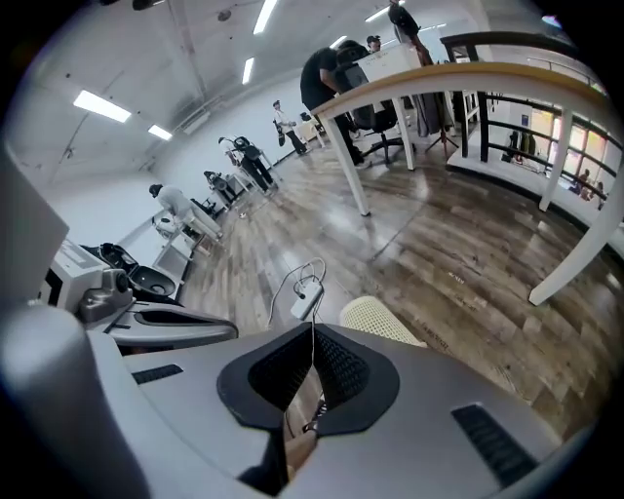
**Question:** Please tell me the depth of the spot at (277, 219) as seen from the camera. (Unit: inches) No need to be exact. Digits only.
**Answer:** 68

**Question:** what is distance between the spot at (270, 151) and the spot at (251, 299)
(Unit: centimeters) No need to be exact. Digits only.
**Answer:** 472

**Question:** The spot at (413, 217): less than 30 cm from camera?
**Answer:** no

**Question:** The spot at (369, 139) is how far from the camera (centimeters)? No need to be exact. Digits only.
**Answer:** 202

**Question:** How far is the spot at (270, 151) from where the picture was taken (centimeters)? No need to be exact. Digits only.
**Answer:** 408

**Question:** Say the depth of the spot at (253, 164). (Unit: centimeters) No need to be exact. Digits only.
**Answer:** 228

